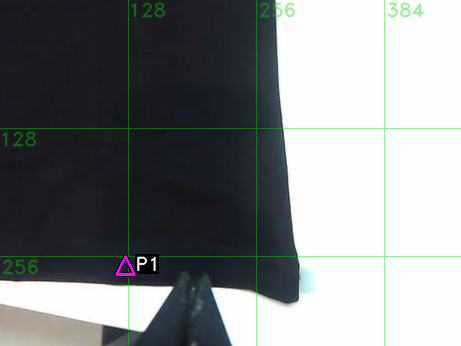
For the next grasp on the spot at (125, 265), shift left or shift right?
Left
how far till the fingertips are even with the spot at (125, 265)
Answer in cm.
9 cm
